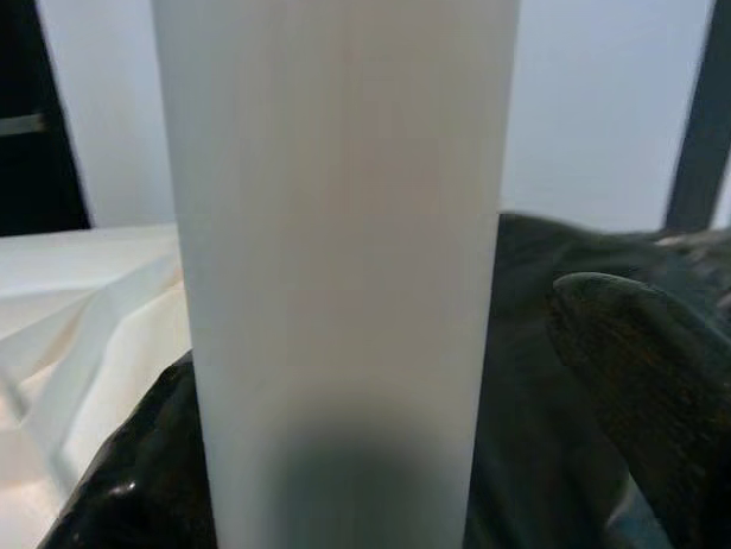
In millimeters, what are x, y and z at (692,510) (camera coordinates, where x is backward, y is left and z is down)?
(-62, -42, 30)

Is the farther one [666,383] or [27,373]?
[27,373]

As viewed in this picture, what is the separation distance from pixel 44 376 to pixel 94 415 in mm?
59

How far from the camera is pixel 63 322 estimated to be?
316 mm

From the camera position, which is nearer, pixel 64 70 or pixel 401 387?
pixel 401 387

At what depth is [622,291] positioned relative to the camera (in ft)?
0.262

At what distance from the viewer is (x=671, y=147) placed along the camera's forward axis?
0.576 m

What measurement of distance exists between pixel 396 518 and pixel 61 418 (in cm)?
26.5

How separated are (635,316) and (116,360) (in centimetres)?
29.8

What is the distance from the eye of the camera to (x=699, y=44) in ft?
1.771

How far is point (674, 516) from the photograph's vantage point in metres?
0.066

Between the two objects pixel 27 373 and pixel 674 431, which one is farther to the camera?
pixel 27 373

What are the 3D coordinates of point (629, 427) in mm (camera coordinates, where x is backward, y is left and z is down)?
(-73, -40, 23)

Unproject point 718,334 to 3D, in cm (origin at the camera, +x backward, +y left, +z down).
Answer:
(-7.7, -5.7, 1.0)

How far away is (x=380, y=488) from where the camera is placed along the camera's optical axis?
0.063 m

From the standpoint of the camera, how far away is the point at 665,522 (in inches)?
2.72

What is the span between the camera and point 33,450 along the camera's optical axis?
24.2cm

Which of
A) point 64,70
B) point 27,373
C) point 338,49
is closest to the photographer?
point 338,49

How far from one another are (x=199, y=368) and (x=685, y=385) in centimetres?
6.3

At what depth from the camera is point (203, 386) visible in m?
0.061

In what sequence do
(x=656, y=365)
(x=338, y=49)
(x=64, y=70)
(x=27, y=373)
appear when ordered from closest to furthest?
(x=338, y=49) < (x=656, y=365) < (x=27, y=373) < (x=64, y=70)

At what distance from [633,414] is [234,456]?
5.7 cm
